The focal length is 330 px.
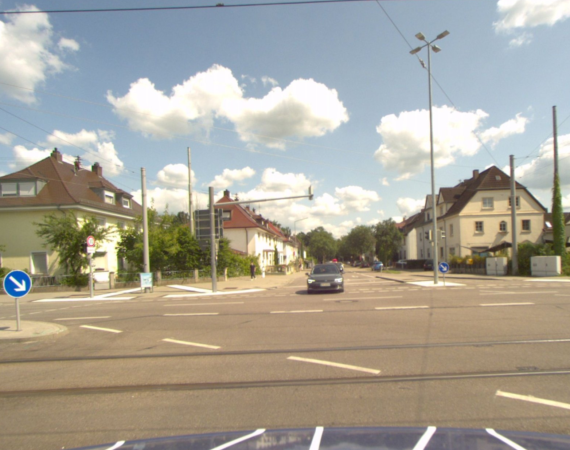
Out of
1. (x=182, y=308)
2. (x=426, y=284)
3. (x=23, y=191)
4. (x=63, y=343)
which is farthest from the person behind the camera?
(x=23, y=191)

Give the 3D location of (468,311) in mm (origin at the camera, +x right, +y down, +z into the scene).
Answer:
(4903, 2278, 8125)

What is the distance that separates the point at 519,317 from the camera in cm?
720

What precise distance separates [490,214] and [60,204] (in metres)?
44.0

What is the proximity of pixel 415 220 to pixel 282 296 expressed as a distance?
6247 cm

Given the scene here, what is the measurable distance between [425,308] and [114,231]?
28722 mm

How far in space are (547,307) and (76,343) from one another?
11484 millimetres

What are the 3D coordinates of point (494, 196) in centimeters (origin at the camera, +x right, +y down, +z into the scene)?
(2652, -361, 3972)

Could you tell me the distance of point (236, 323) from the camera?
8.54m

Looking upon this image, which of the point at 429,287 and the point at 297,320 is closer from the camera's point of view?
the point at 297,320

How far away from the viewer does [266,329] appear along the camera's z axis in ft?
25.2

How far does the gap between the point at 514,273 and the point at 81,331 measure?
90.7 ft

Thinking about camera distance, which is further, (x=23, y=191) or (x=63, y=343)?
(x=23, y=191)

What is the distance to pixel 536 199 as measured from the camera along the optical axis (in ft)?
128

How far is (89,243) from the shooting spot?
19.7 metres

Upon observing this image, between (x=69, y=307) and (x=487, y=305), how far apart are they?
17335 millimetres

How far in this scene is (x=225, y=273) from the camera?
3113 centimetres

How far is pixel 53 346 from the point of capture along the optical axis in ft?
23.3

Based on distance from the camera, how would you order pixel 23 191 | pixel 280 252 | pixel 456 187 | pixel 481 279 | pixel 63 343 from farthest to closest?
pixel 280 252
pixel 456 187
pixel 23 191
pixel 481 279
pixel 63 343

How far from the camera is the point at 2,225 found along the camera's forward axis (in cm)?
2737

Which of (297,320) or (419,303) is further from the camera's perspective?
(419,303)

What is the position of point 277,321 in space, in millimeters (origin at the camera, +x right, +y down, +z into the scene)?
(-160, 2551, 8549)

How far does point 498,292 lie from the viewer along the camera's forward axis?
12252 mm
